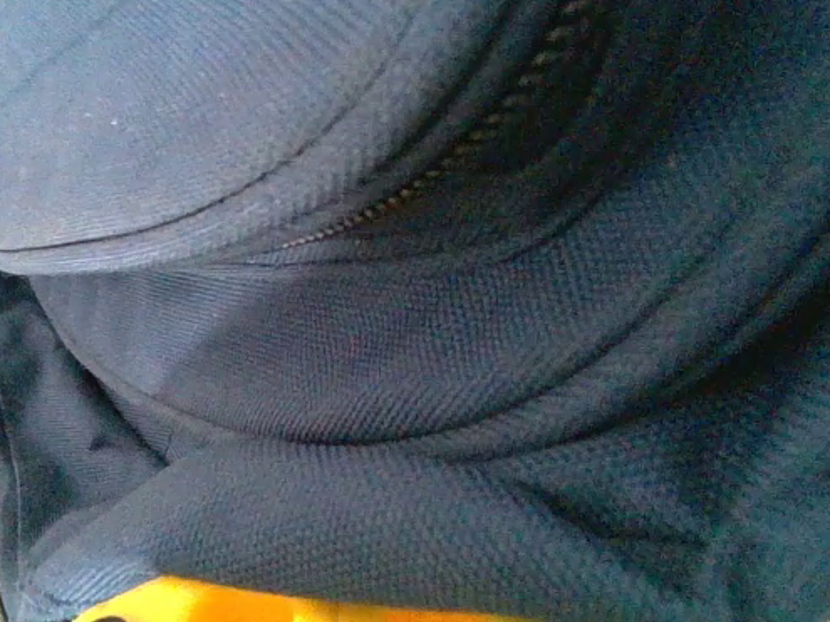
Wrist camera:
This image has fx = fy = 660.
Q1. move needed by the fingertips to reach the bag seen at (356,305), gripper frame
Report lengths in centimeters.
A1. For the jaws to reach the bag seen at (356,305), they need to travel 0.2 cm right, 3.5 cm up and 0.6 cm forward.

